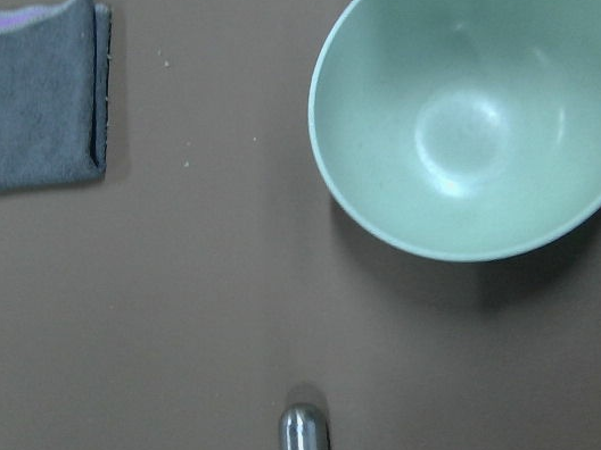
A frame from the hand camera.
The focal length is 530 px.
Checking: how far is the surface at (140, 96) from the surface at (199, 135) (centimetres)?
5.4 centimetres

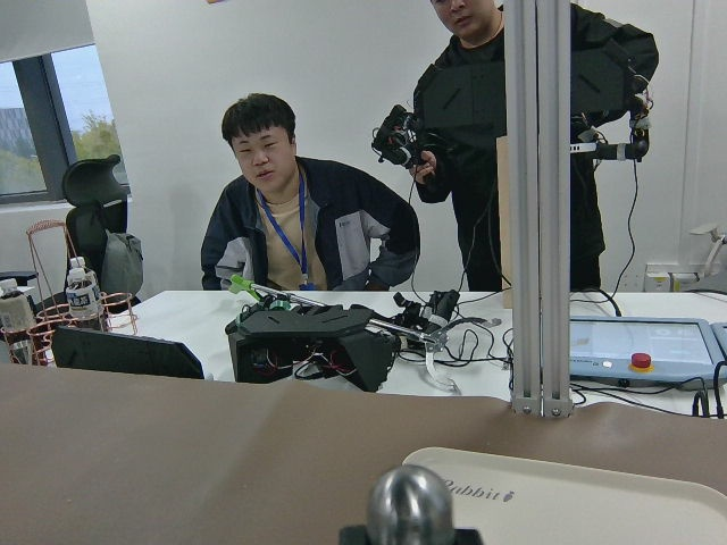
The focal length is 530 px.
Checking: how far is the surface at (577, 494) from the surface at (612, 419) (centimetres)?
13.8 centimetres

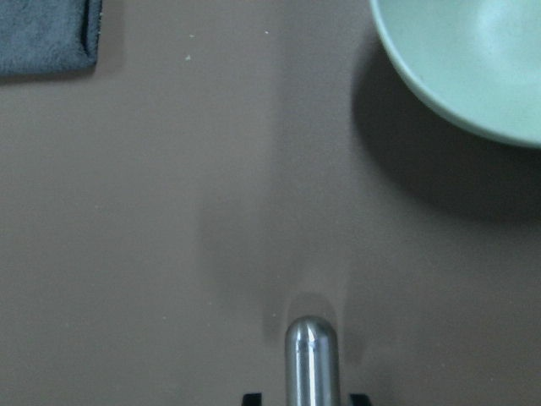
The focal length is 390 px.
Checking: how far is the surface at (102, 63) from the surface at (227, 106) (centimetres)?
8.7 centimetres

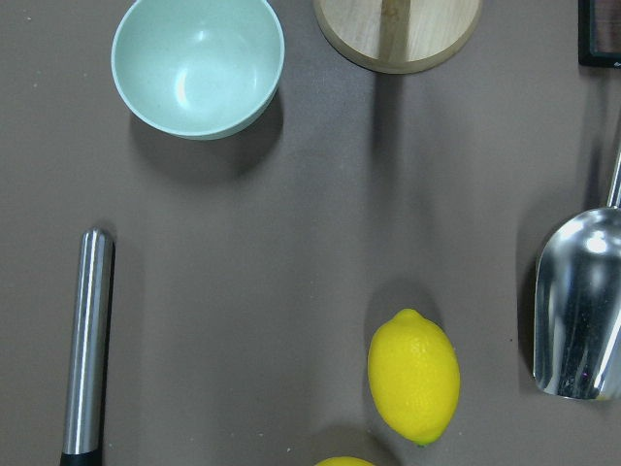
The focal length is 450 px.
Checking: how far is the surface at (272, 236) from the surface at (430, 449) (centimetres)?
21.1 centimetres

